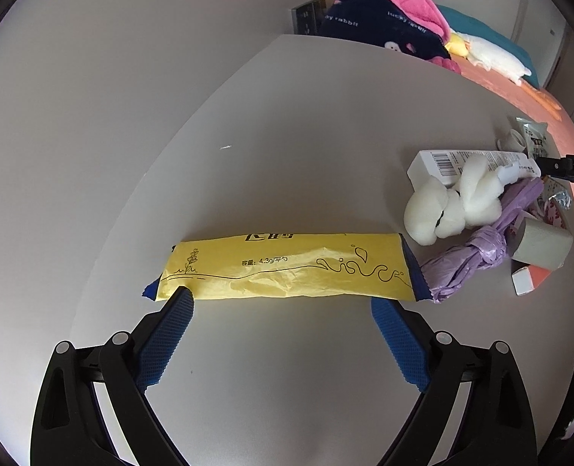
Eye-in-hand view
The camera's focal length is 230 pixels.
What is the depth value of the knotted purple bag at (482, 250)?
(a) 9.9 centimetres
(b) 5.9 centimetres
(a)

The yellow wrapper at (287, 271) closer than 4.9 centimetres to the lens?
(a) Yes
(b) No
(b)

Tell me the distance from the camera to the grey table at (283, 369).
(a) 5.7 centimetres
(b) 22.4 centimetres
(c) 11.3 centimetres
(c)

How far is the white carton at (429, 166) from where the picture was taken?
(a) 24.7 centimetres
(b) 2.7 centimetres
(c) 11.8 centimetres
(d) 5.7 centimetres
(c)

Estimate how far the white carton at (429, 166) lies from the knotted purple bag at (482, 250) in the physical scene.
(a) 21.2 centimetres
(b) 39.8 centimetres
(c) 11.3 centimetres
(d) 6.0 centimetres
(d)

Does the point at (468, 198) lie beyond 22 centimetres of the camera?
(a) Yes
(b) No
(b)

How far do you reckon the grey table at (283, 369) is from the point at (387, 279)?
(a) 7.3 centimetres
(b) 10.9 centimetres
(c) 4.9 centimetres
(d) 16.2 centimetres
(a)

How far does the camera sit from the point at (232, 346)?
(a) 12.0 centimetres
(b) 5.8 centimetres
(a)

